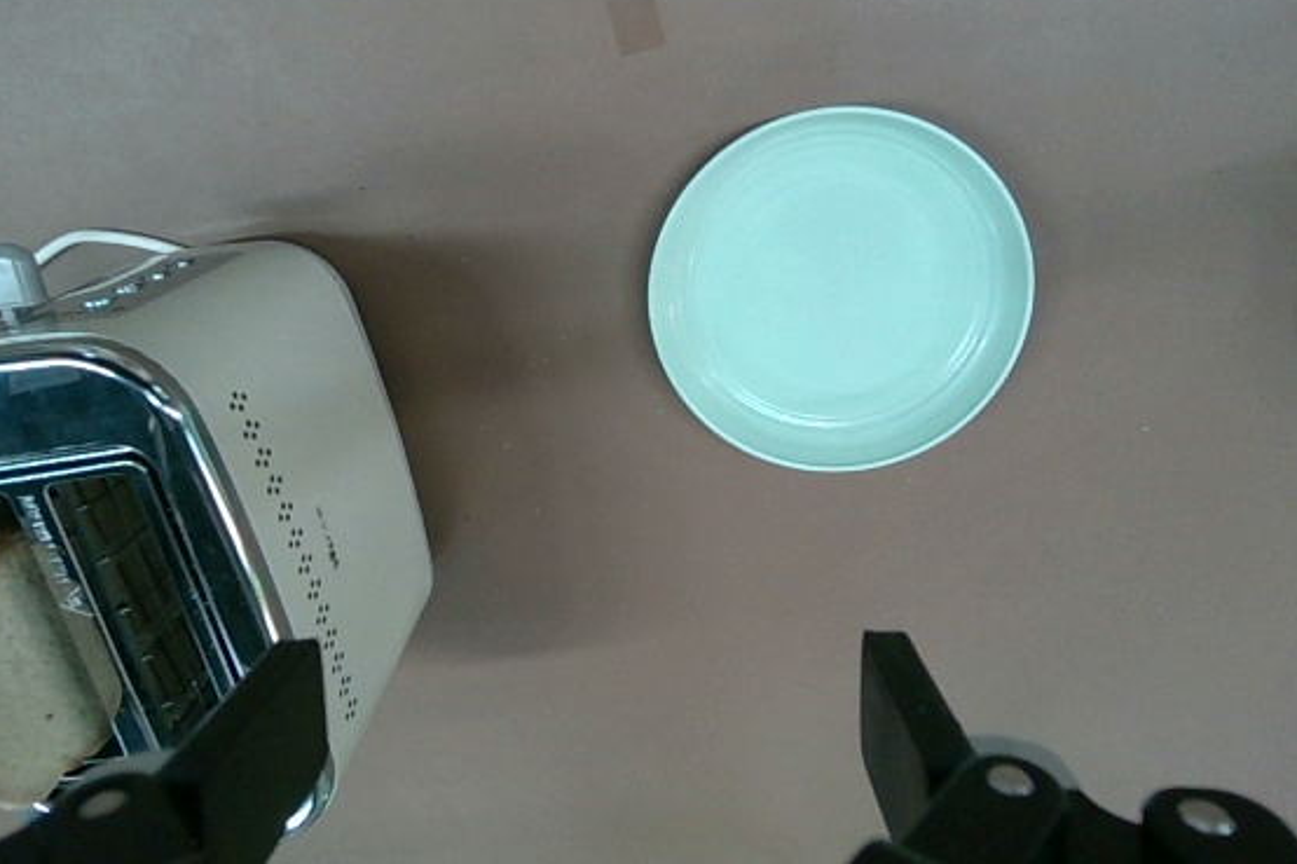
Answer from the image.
Which is nearest the camera out of the bread slice seen at x=10, y=698 and the mint-green plate? Tell me briefly. The bread slice is closest.
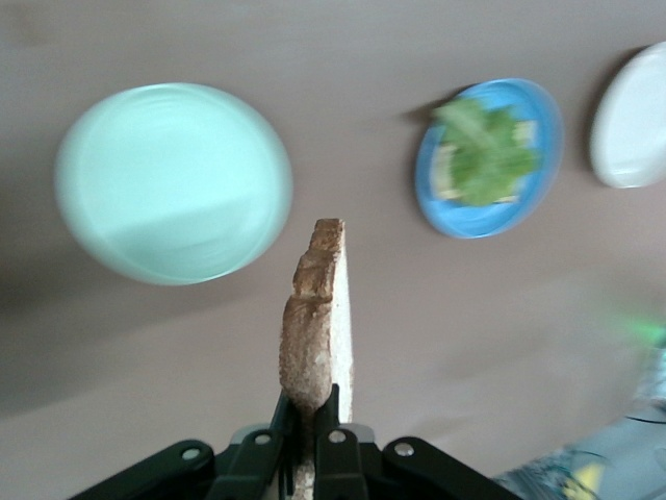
Which is nearest the camera out of the blue plate seen at x=456, y=219 and the mint-green plate seen at x=174, y=172? Tell me briefly. The mint-green plate is closest.
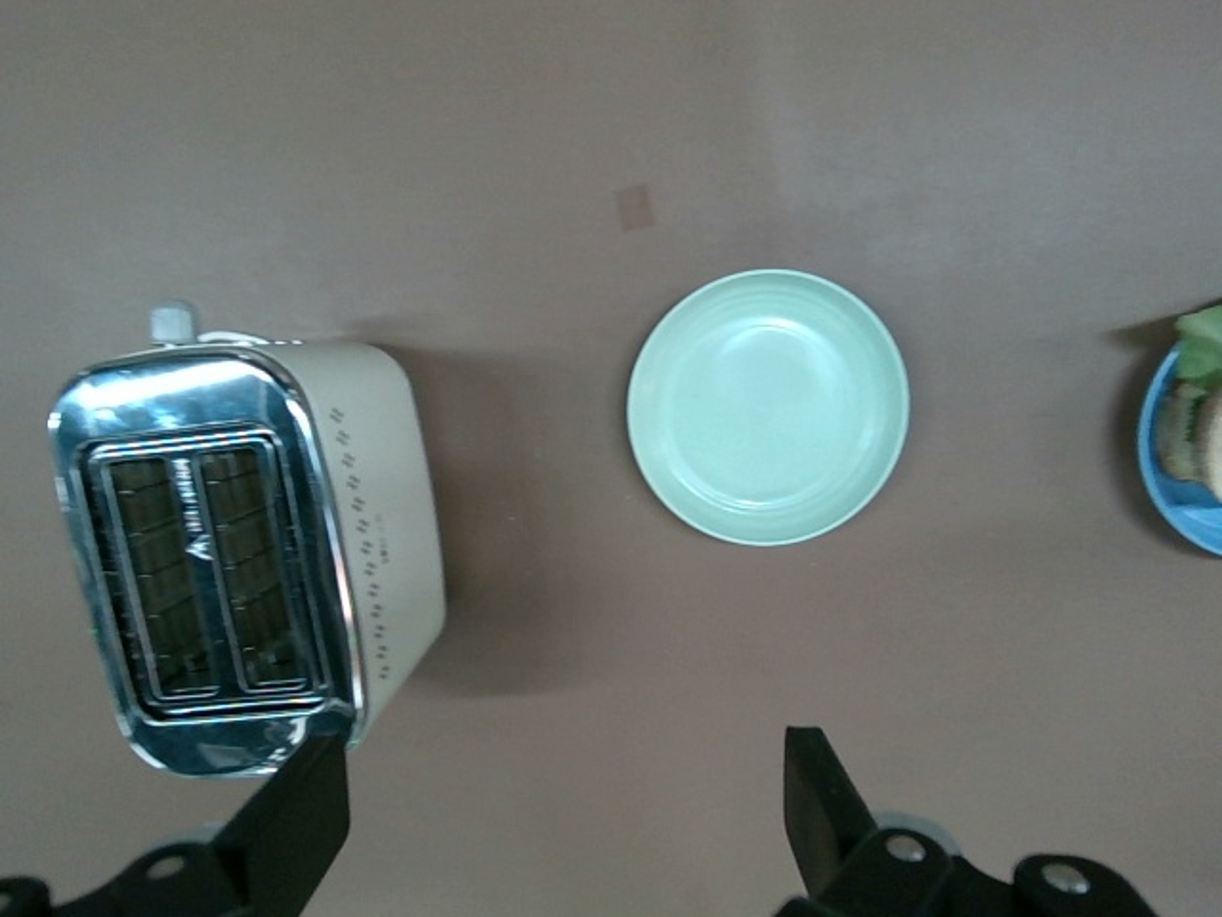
Which is nearest the camera out of the mint-green plate seen at x=770, y=383 and the toaster? Tell me briefly. The toaster is closest.
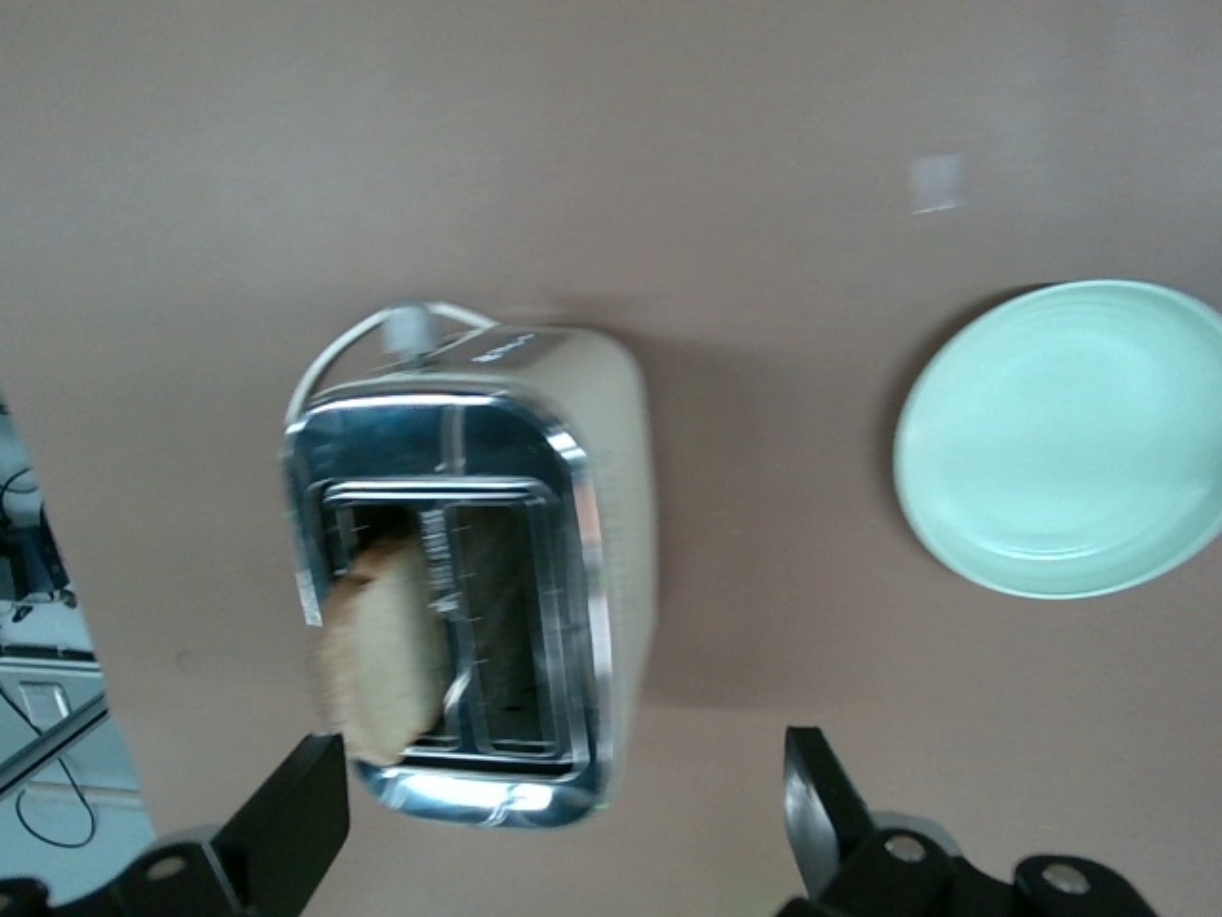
Which is nearest the camera out of the bread slice and the mint-green plate? Tell me briefly. The bread slice is closest.
